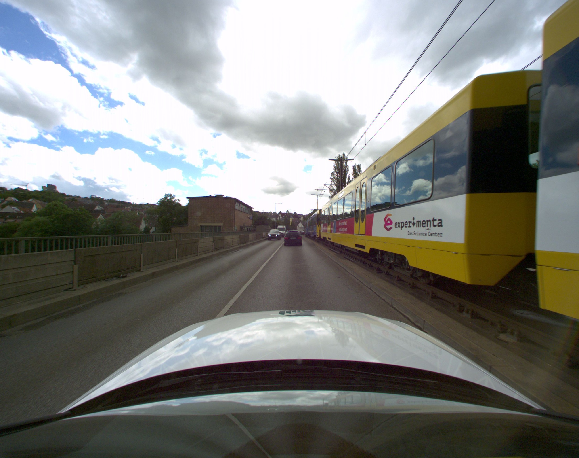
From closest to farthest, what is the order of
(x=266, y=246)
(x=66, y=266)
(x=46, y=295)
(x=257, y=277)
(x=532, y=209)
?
1. (x=532, y=209)
2. (x=46, y=295)
3. (x=66, y=266)
4. (x=257, y=277)
5. (x=266, y=246)

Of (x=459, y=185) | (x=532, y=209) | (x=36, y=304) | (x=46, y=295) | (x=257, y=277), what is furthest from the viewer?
(x=257, y=277)

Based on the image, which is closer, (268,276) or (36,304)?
(36,304)

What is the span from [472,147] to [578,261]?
2290mm

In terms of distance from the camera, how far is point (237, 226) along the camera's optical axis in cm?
5455

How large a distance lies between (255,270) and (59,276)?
516cm

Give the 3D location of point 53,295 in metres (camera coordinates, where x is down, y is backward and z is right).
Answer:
(1.40, -4.51, -4.99)

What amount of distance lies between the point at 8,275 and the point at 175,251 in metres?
5.36

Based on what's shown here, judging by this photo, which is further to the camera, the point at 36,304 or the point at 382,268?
the point at 382,268

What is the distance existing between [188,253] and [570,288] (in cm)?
1130

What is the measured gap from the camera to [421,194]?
4.22 metres

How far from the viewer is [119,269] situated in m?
6.25

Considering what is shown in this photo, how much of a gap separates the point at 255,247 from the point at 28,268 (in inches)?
606

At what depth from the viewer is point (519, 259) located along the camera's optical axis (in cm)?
235

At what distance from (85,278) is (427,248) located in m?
7.62

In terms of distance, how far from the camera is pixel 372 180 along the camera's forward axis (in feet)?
24.8

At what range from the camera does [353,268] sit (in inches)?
300

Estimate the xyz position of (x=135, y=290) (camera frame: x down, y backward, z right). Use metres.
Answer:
(1.64, -5.70, -4.16)

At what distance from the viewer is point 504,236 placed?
252 centimetres

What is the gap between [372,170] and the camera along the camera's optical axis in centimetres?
701

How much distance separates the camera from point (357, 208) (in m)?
8.62

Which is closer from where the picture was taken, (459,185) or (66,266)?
(459,185)

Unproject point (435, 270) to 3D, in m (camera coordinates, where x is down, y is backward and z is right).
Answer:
(0.75, -3.81, 2.49)
